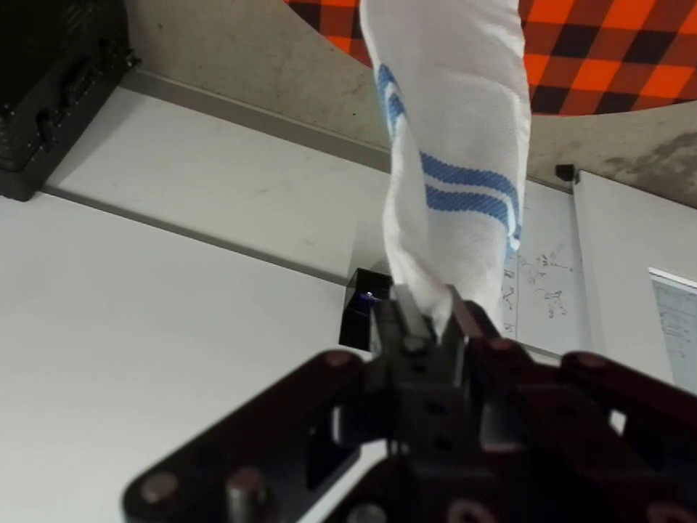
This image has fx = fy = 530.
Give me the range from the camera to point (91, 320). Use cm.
122.3 centimetres
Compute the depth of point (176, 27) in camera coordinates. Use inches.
64.2 inches
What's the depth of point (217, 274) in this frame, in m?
1.369 metres
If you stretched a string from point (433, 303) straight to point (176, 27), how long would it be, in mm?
1741 millimetres
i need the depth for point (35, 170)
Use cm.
134.7 centimetres
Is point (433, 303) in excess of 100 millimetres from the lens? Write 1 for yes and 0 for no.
1
